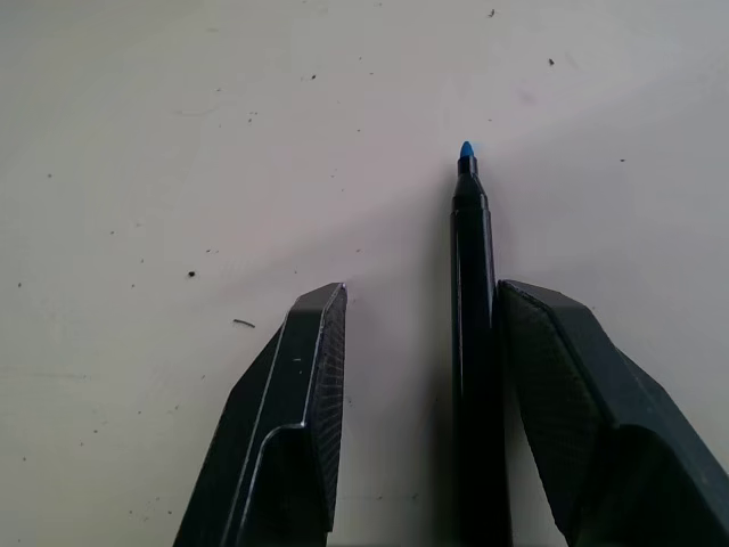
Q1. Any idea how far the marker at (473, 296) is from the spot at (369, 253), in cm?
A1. 2.8 cm

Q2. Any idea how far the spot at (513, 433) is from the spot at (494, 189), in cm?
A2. 5.8 cm

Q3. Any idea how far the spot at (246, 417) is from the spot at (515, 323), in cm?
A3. 5.7 cm

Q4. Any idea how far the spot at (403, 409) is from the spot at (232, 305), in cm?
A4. 4.8 cm

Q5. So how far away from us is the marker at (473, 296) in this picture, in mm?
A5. 97 mm

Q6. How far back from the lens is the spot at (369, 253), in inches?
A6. 4.3 in

